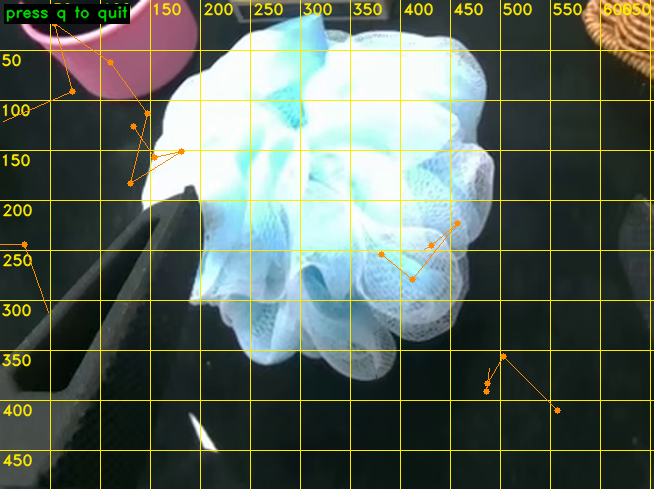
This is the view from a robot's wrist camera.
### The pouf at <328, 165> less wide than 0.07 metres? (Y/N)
N

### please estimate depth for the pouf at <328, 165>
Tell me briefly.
0.186 metres or so.

